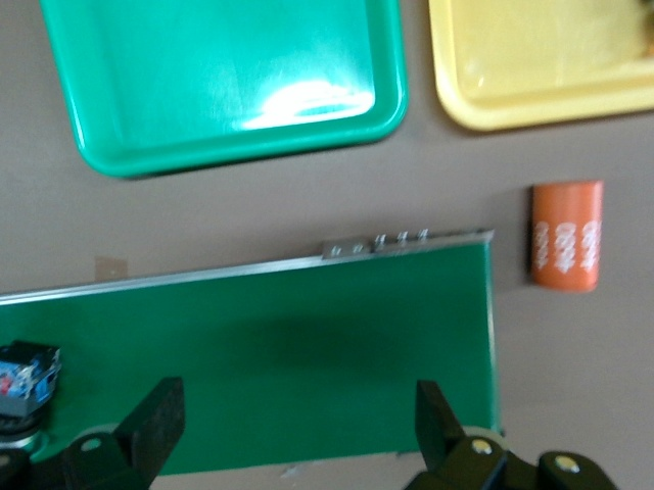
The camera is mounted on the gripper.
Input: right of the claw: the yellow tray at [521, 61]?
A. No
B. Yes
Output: B. Yes
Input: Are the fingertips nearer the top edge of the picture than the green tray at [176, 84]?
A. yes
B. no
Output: B. no
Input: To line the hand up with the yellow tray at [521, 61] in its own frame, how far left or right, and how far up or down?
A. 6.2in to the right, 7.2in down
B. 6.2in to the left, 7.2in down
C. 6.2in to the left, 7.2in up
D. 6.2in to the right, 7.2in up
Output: D. 6.2in to the right, 7.2in up
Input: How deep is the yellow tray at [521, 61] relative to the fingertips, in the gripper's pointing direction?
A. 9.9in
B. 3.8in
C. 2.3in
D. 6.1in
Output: D. 6.1in
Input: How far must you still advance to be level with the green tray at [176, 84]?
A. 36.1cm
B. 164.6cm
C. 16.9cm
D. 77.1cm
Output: C. 16.9cm
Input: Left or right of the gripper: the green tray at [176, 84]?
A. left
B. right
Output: A. left
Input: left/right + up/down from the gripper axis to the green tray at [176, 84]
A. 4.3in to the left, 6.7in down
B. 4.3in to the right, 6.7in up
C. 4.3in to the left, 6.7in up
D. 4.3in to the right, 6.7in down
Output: C. 4.3in to the left, 6.7in up
